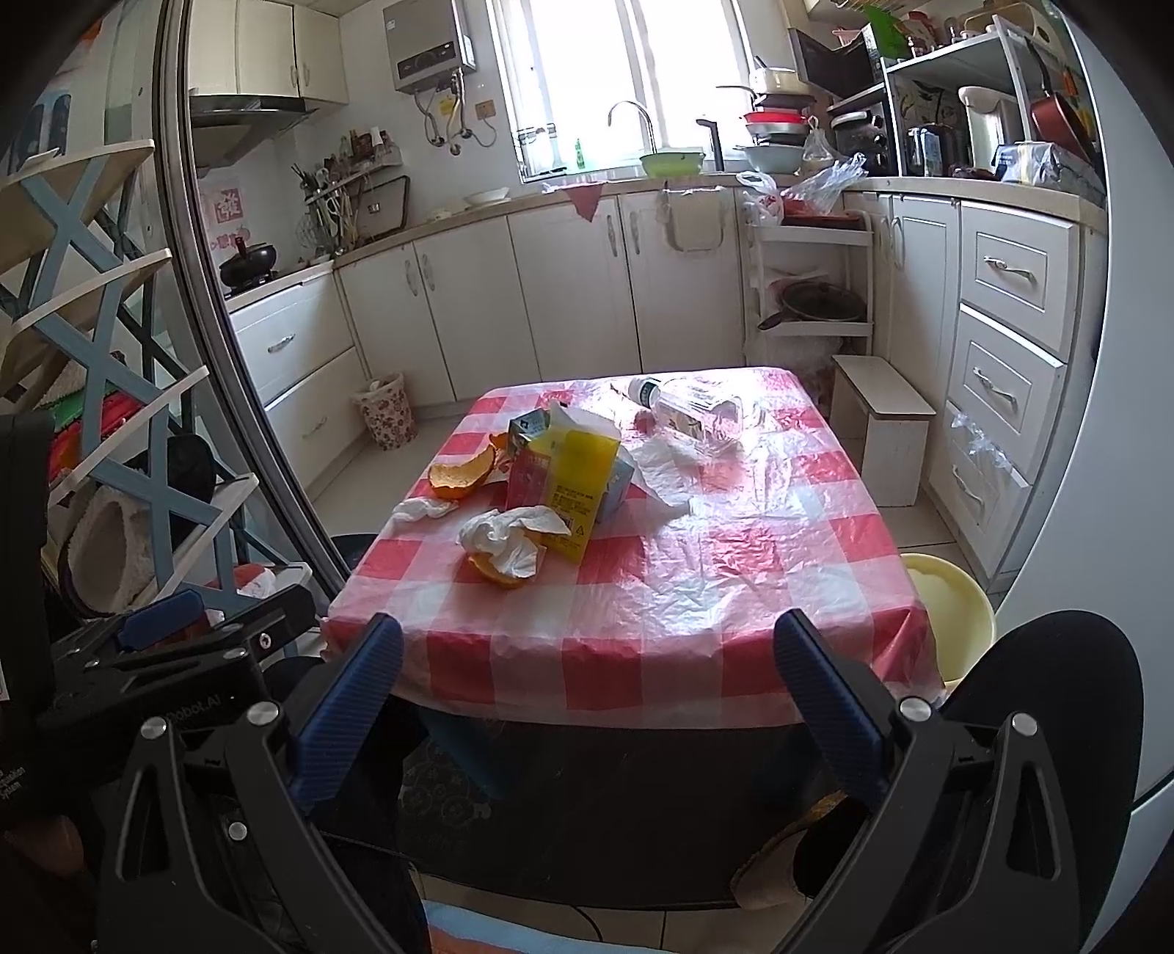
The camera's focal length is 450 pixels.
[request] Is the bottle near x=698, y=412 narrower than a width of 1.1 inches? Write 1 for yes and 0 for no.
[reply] 0
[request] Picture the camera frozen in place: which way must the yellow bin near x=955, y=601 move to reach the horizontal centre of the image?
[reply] left
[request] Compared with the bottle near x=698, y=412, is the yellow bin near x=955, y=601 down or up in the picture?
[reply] down
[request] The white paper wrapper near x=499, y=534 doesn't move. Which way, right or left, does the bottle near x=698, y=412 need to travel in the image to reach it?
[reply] left
